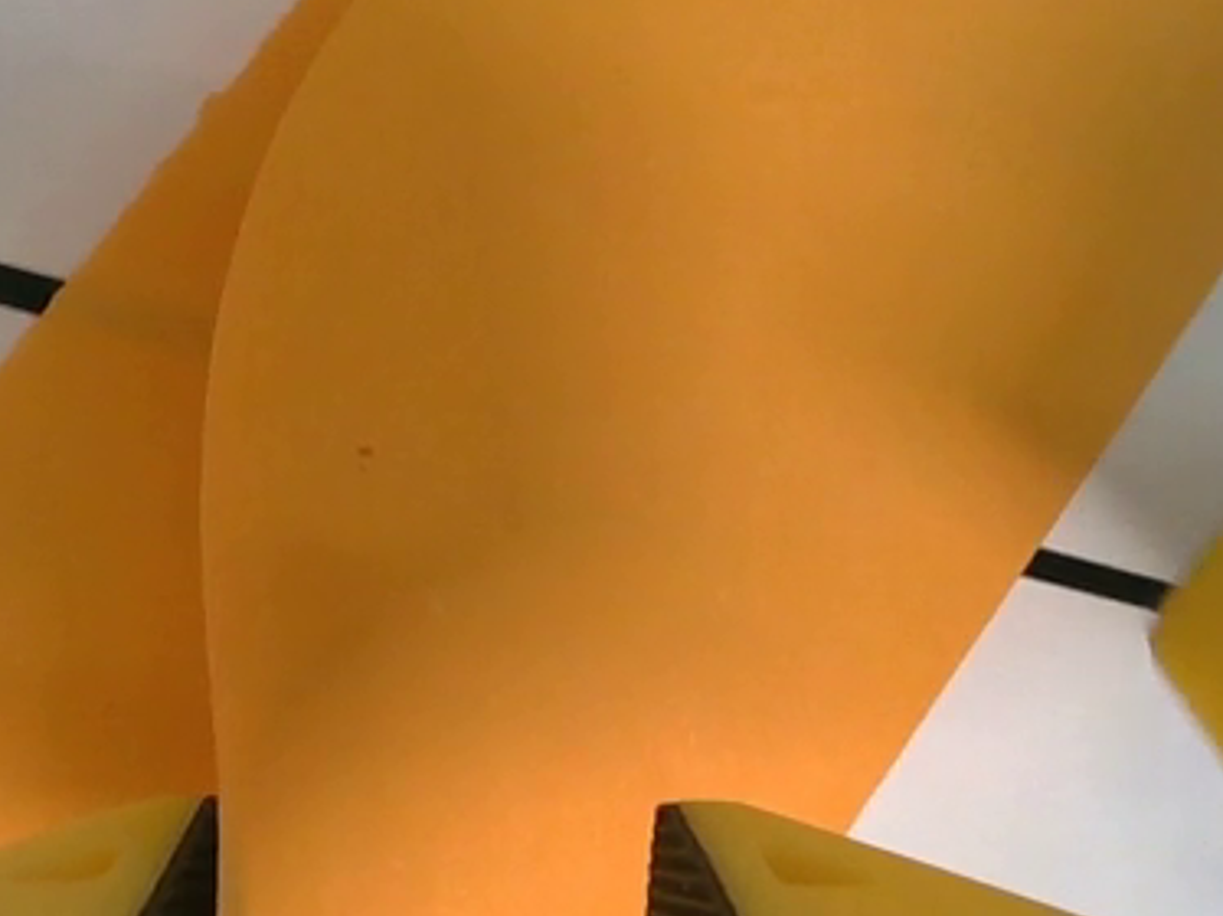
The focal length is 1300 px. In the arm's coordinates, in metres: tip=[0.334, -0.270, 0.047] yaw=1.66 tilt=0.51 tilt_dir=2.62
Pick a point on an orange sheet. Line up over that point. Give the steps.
Orange sheet: at (763, 175)
Going straight down, the gripper lands at: (332, 717)
Error right in the image ≈ 0.047 m
Error up in the image ≈ 0.054 m
Image right, in the arm's axes = (cos(yaw), sin(yaw)) = (cos(1.66), sin(1.66)) = (-0.089, 0.996)
Image up, in the arm's axes = (-sin(yaw), cos(yaw)) = (-0.996, -0.089)
Move = error right · image right + error up · image up = 0.047 · (-0.089, 0.996) + 0.054 · (-0.996, -0.089) = (-0.058, 0.042) m
Goal = tip + move = (0.334, -0.270) + (-0.058, 0.042) = (0.276, -0.228) m
Length of the move = √((-0.058)² + 0.042²) = 0.072 m
Lined up already (within 0.02 m)? 0.072 ≥ 0.02, so no
